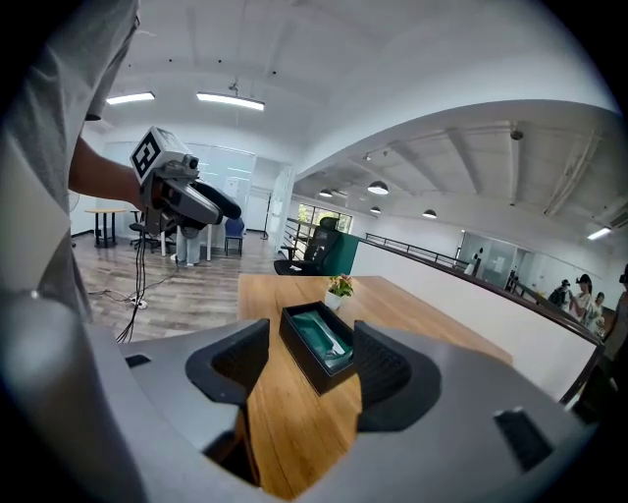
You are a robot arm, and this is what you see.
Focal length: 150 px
- Need depth of the surface at (270, 255) from the camera.
- About 3.62 meters.
- Need depth of the surface at (391, 263) from the camera.
- About 1.06 meters.
- Need depth of the surface at (310, 137) from the camera.
- About 3.15 meters.
- Need depth of the surface at (299, 188) from the camera.
- About 5.77 meters.
- Need depth of the surface at (275, 207) from the camera.
- About 4.53 meters.
